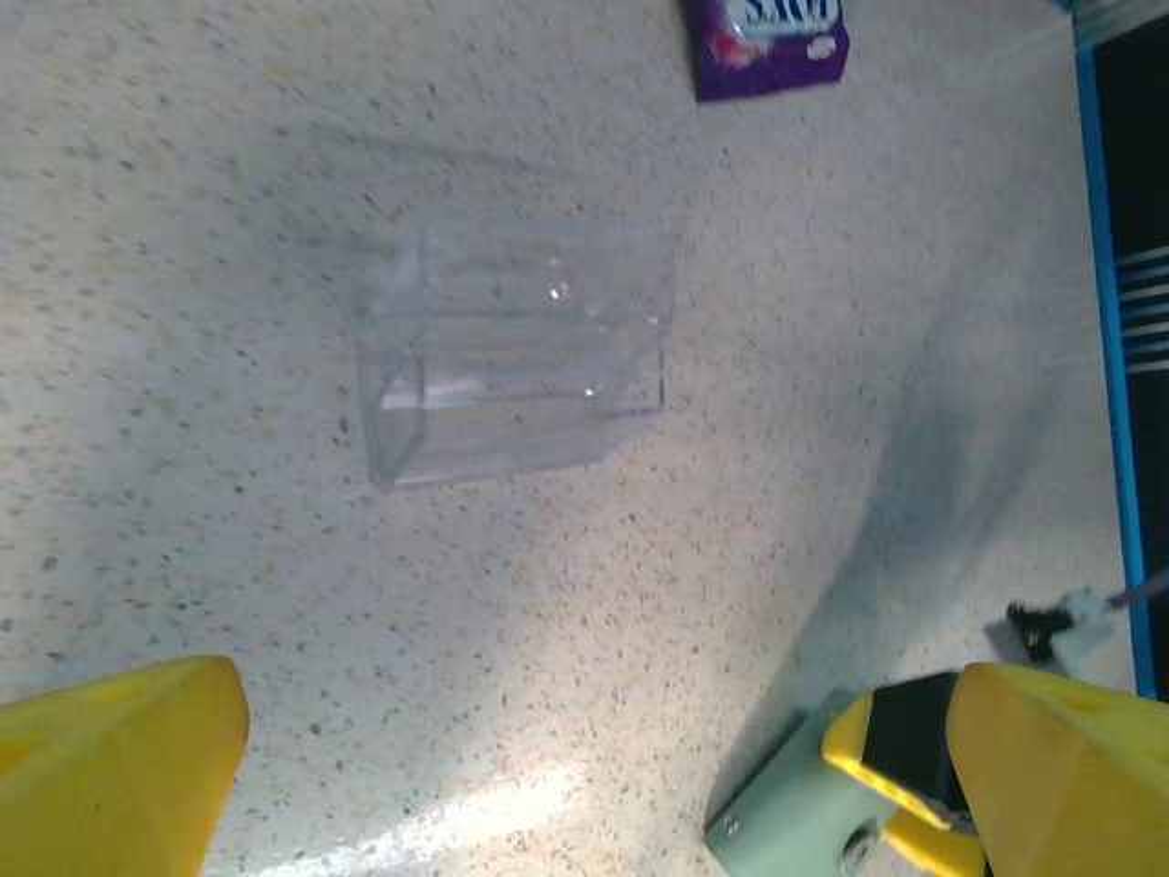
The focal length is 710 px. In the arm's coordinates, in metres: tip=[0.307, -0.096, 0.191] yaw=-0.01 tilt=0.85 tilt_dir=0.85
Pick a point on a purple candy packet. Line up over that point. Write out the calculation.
Purple candy packet: at (768, 41)
Going straight down, the gripper lands at: (276, 597)
Gap right in the image: about 0.224 m
Gap up in the image: about 0.284 m
Image right, in the arm's axes = (cos(yaw), sin(yaw)) = (cos(-0.01), sin(-0.01)) = (1.000, -0.010)
Image up, in the arm's axes = (-sin(yaw), cos(yaw)) = (0.010, 1.000)
Move = gap right * image right + gap up * image up = 0.224 * (1.000, -0.010) + 0.284 * (0.010, 1.000) = (0.227, 0.282) m
Target = tip + move = (0.307, -0.096) + (0.227, 0.282) = (0.534, 0.186) m
Length of the move = sqrt(0.227^2 + 0.282^2) = 0.362 m
Lined up already (within 0.02 m)? 0.362 >= 0.02, so no
